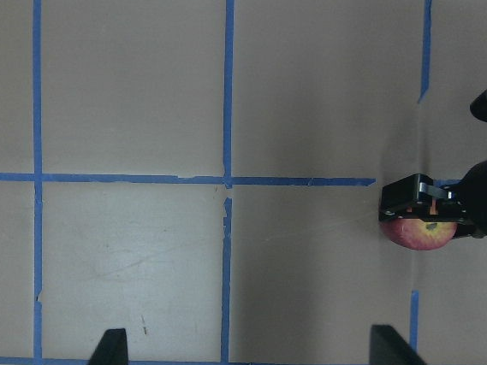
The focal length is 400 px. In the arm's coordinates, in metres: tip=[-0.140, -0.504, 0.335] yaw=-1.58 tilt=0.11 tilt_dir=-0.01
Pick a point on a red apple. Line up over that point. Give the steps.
Red apple: pixel (412, 233)
Spot straight below the gripper: (227, 238)
Error right in the picture ≈ 0.201 m
Error up in the picture ≈ 0.009 m
Picture right, in the arm's axes = (cos(yaw), sin(yaw)) = (cos(-1.58), sin(-1.58)) = (-0.009, -1.000)
Picture up, in the arm's axes = (-sin(yaw), cos(yaw)) = (1.000, -0.009)
Move = error right · picture right + error up · picture up = 0.201 · (-0.009, -1.000) + 0.009 · (1.000, -0.009) = (0.007, -0.201) m
Goal = tip + move = (-0.140, -0.504) + (0.007, -0.201) = (-0.133, -0.705) m
Distance to move = √(0.007² + (-0.201)²) = 0.201 m
Lined up before the move (within 0.02 m)? 0.201 ≥ 0.02, so no
